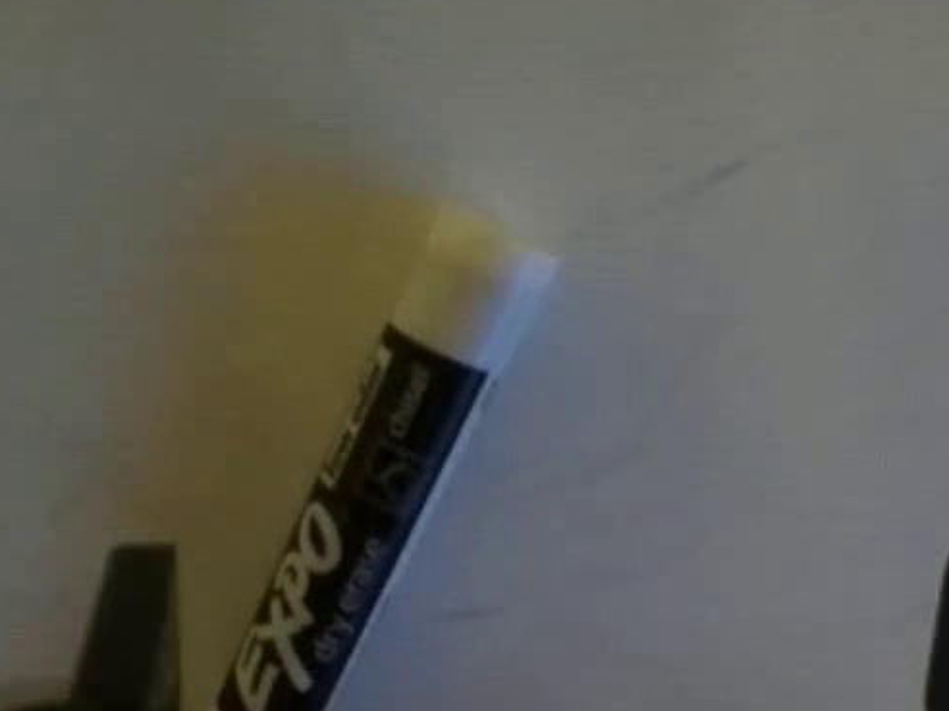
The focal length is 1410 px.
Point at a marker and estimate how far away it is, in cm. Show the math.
Pixel: (481, 278)
Endpoints: (312, 484), (414, 535)
Span in the image = √((414 − 312)² + (535 − 484)²) = 114 px
Real span ≈ 1.7 cm
Distance from the camera = focal length × real span / span in the image = 1410 × 1.7 / 114 = 21.0 cm
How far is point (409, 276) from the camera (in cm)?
21.3
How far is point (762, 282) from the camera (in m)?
0.212
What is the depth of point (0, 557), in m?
0.226
